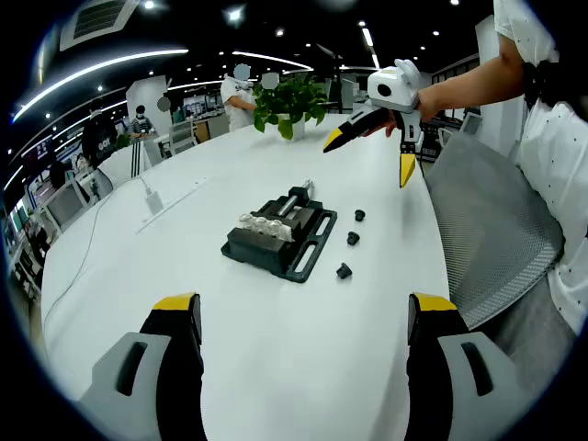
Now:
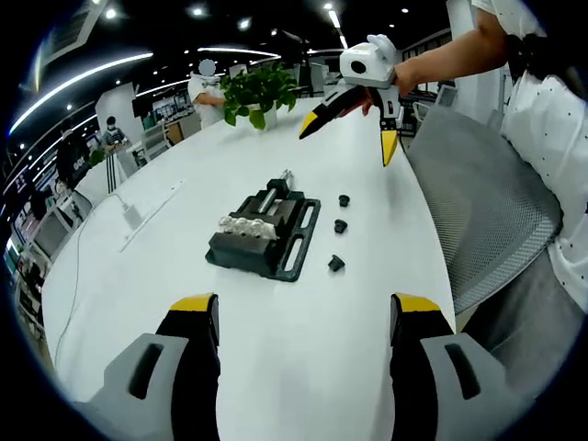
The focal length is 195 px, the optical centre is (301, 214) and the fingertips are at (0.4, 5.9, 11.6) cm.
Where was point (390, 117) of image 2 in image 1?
[410, 140]
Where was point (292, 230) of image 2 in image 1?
[307, 236]
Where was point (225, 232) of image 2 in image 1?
[244, 229]
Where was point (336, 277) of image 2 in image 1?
[343, 284]
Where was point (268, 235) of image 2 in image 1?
[284, 237]
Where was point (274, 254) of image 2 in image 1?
[287, 255]
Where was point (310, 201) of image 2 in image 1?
[328, 212]
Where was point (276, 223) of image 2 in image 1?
[293, 227]
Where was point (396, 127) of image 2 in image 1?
[415, 151]
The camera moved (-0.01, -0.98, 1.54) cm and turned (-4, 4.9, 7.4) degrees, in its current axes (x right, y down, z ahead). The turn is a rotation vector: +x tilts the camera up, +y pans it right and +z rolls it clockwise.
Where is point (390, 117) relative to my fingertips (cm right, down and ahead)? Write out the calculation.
In image 1: (410, 140)
Lens distortion: too large to triangulate
Estimated depth ≈ 22.6 cm
Right of the camera ≈ 12.4 cm
Down from the camera ≈ -13.6 cm
From the fingertips = (right, down, depth) - fingertips = (12.4, -13.6, 22.6) - (0.4, 5.9, 11.6) = (12.0, -19.5, 11.0) cm
Would closing now pinch that exact spot? no
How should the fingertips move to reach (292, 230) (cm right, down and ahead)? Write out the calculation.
In image 1: (307, 236)
Lens distortion: small
Corrected for the turn = (307, 236) rotated by (4, -4.9, -7.4) degrees = (292, 222)
Disparity in y = 222 - 230 = -8 px, too small to triangulate
Estimated depth ≈ 27.0 cm
Right of the camera = (x - centre x) * depth / focal length = (292 - 301) * 27.0 / 195 = -1.2 cm
Down from the camera = (y - centre y) * depth / focal length = (230 - 214) * 27.0 / 195 = 2.2 cm
From the fingertips = (right, down, depth) - fingertips = (-1.2, 2.2, 27.0) - (0.4, 5.9, 11.6) = (-1.6, -3.7, 15.4) cm
Would closing now pinch that exact spot? no
